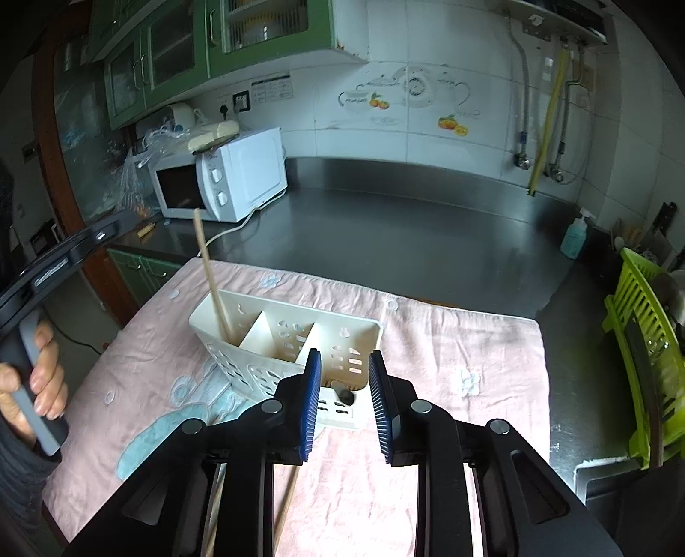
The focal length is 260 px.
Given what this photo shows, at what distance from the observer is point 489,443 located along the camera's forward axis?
0.197 feet

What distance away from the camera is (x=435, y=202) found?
838 millimetres

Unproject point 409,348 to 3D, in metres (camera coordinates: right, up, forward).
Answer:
(0.102, -0.085, 0.382)

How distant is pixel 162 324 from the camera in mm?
434

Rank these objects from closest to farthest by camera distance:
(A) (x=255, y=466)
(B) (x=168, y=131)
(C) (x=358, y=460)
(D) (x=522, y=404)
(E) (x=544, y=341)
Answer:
(A) (x=255, y=466) → (C) (x=358, y=460) → (D) (x=522, y=404) → (E) (x=544, y=341) → (B) (x=168, y=131)

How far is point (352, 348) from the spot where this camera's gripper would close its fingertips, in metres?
0.14

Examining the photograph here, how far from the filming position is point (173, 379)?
34.5 centimetres

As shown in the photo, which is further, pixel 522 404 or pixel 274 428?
pixel 522 404

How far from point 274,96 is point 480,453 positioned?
108.7 cm

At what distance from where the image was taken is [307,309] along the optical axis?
0.26 metres

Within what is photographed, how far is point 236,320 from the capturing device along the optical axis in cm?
29.7

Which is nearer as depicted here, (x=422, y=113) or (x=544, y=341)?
(x=544, y=341)

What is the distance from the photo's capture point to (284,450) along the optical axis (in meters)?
0.07

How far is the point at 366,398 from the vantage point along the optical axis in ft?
0.80

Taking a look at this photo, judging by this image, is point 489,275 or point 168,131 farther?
point 168,131

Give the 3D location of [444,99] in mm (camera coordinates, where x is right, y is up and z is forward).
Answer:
(321, 600, 615)

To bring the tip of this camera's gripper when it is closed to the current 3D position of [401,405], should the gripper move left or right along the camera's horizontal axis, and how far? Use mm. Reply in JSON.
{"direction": "right", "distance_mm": 19}

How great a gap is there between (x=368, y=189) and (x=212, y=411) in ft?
2.76

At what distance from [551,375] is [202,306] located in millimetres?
528

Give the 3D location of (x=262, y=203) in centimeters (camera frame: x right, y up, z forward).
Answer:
(-26.7, 29.5, 82.5)

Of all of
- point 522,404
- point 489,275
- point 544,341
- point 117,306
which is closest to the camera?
point 522,404

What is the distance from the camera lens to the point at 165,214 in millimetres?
849

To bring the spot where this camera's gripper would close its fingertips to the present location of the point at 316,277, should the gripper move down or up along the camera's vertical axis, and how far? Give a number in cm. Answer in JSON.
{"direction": "up", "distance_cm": 6.6}

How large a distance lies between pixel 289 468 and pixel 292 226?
0.60m

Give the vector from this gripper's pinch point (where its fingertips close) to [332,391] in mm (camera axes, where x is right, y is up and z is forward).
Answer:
(-9, -56, 102)

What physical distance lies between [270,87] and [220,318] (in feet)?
3.01

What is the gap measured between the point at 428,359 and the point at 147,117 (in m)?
1.41
